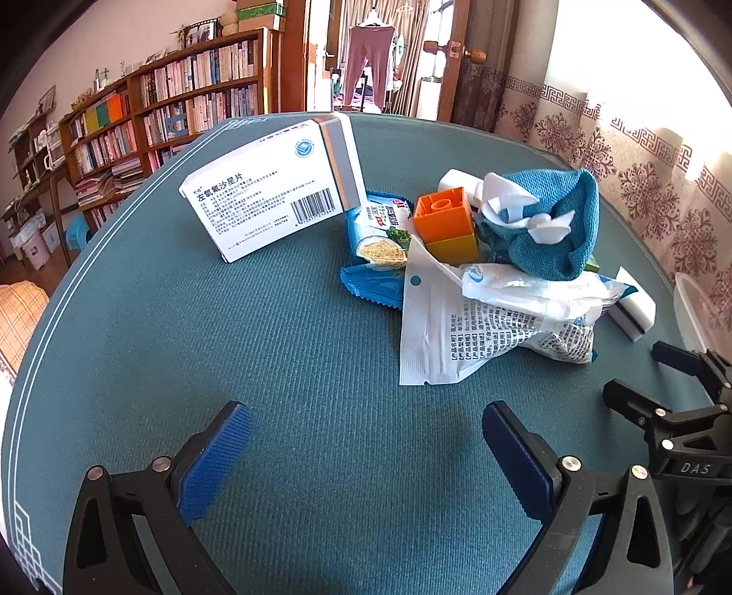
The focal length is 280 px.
Tell me how much more distant the point at (133, 333) is than the point at (307, 467).
[a] 2.7 centimeters
[b] 5.8 centimeters
[a] 2.7 centimeters
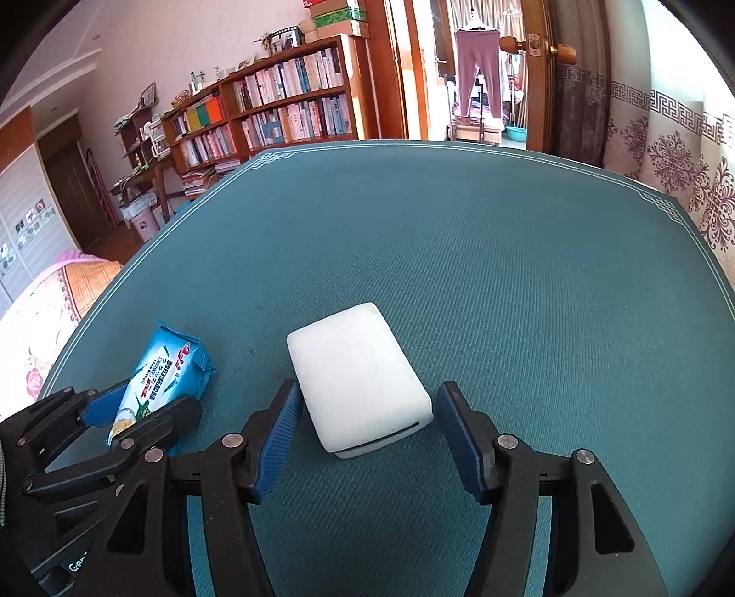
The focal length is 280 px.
Tell me how much more distant the point at (336, 329) is than the point at (411, 516).
[a] 0.4 centimeters
[b] 3.4 centimeters
[c] 1.6 centimeters
[d] 0.8 centimeters
[b] 3.4 centimeters
